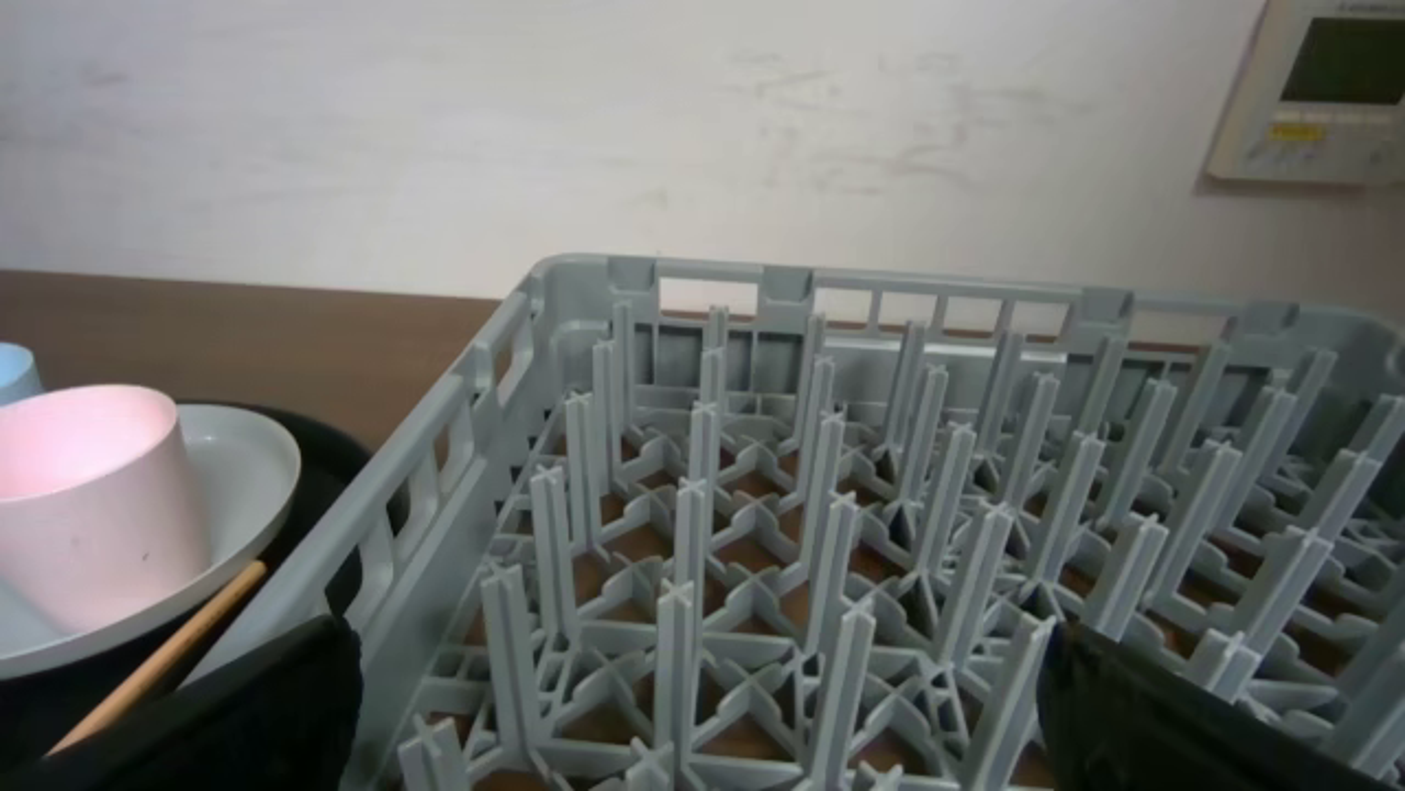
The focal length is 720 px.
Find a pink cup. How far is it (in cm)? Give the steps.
Pixel: (104, 541)
Opposite edges: (78, 390), (114, 620)
Span in the image = sqrt((114 - 78)^2 + (620 - 390)^2) = 233 px
Physical span ≈ 9.7 cm
Depth = focal length * physical span / span in the image = 720 * 9.7 / 233 = 30.0 cm
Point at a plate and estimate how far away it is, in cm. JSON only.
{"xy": [242, 449], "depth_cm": 40.0}
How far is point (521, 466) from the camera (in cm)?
39.6
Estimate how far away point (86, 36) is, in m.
0.56
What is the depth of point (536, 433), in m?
0.42
